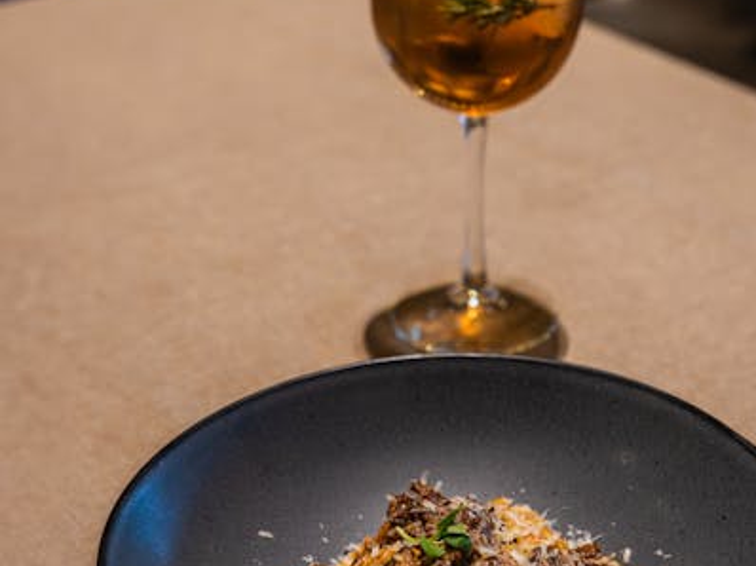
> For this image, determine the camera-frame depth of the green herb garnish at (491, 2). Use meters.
Close to 0.883 m.
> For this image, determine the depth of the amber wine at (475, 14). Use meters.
Close to 0.881 m.
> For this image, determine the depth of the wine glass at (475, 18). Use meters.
Close to 0.882 m.
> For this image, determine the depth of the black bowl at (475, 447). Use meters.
Close to 0.829 m.
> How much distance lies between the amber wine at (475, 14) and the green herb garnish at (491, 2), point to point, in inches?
It comes to 0.3 in.
